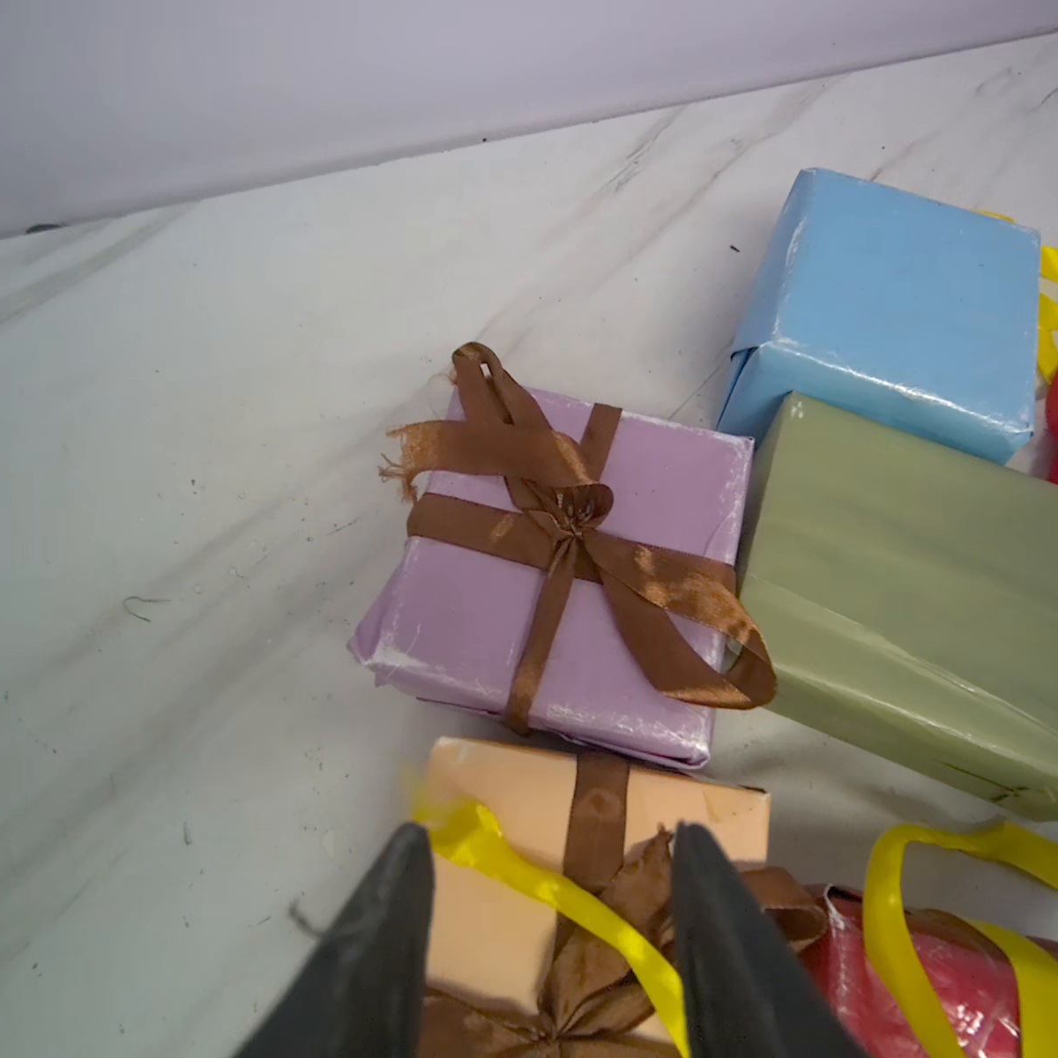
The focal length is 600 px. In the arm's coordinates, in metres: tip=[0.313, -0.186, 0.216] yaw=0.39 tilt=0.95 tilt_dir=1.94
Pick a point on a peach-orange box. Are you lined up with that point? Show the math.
Peach-orange box: pixel (508, 915)
Where the gripper would land, going straight down: (549, 855)
Gap right in the picture ≈ -0.014 m
Gap up in the picture ≈ -0.017 m
Picture right, in the arm's axes = (cos(yaw), sin(yaw)) = (cos(0.39), sin(0.39)) = (0.925, 0.380)
Picture up, in the arm's axes = (-sin(yaw), cos(yaw)) = (-0.380, 0.925)
Move = gap right × picture right + gap up × picture up = -0.014 × (0.925, 0.380) + (-0.017) × (-0.380, 0.925) = (-0.006, -0.021) m
Target = tip + move = (0.313, -0.186) + (-0.006, -0.021) = (0.307, -0.207) m
Distance to move = √((-0.006)² + (-0.021)²) = 0.022 m
Lined up (within 0.02 m)? 0.022 ≥ 0.02, so no
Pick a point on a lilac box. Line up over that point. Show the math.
Lilac box: pixel (480, 604)
Where the gripper would land, going straight down: (549, 855)
Gap right in the picture ≈ -0.028 m
Gap up in the picture ≈ 0.082 m
Picture right, in the arm's axes = (cos(yaw), sin(yaw)) = (cos(0.39), sin(0.39)) = (0.925, 0.380)
Picture up, in the arm's axes = (-sin(yaw), cos(yaw)) = (-0.380, 0.925)
Move = gap right × picture right + gap up × picture up = -0.028 × (0.925, 0.380) + 0.082 × (-0.380, 0.925) = (-0.057, 0.065) m
Target = tip + move = (0.313, -0.186) + (-0.057, 0.065) = (0.256, -0.121) m
Distance to move = √((-0.057)² + 0.065²) = 0.086 m
Lined up to begin with (within 0.02 m)? 0.086 ≥ 0.02, so no
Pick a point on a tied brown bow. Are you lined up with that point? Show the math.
Tied brown bow: pixel (563, 524)
Where the gripper would land, going straight down: (549, 855)
Gap right in the picture ≈ 0.005 m
Gap up in the picture ≈ 0.112 m
Picture right, in the arm's axes = (cos(yaw), sin(yaw)) = (cos(0.39), sin(0.39)) = (0.925, 0.380)
Picture up, in the arm's axes = (-sin(yaw), cos(yaw)) = (-0.380, 0.925)
Move = gap right × picture right + gap up × picture up = 0.005 × (0.925, 0.380) + 0.112 × (-0.380, 0.925) = (-0.038, 0.106) m
Target = tip + move = (0.313, -0.186) + (-0.038, 0.106) = (0.275, -0.080) m
Distance to move = √((-0.038)² + 0.106²) = 0.113 m
Lined up (within 0.02 m)? 0.113 ≥ 0.02, so no
